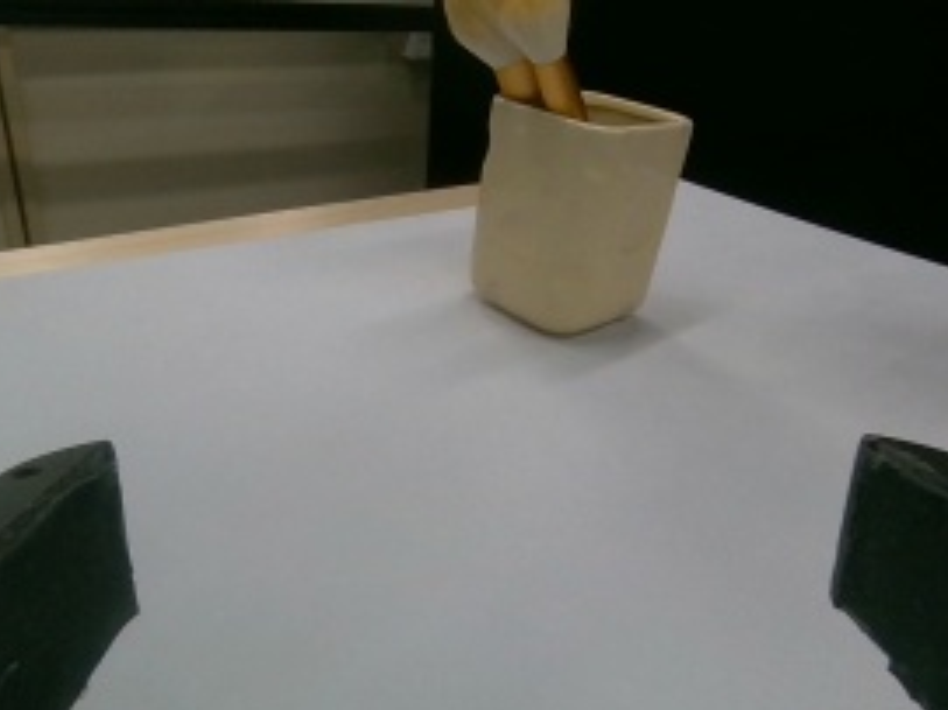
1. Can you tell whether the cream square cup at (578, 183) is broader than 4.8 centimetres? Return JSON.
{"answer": true}
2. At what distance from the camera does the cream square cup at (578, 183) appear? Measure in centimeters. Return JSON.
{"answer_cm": 35.5}
